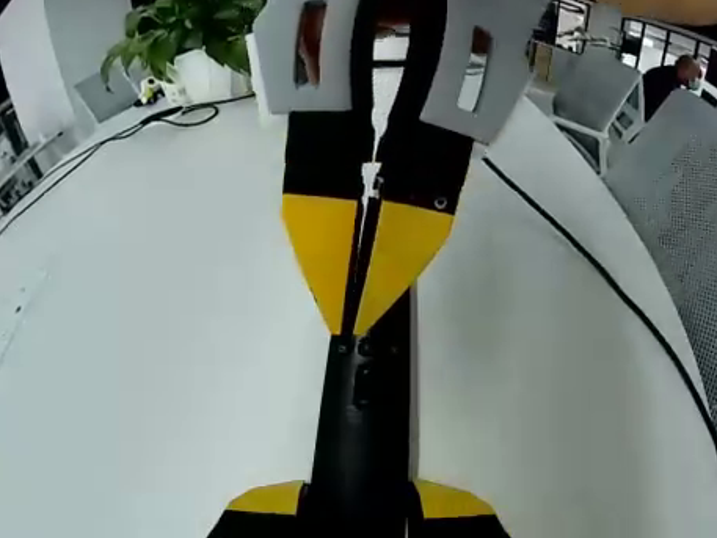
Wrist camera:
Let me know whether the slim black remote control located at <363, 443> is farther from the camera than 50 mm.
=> Yes
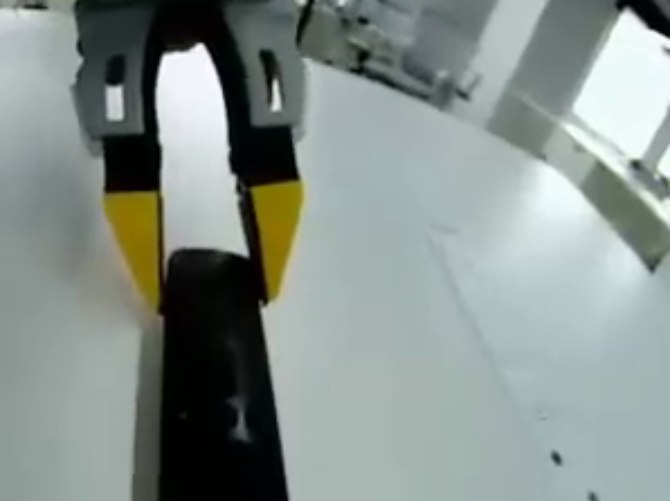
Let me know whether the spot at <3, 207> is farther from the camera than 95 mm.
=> Yes
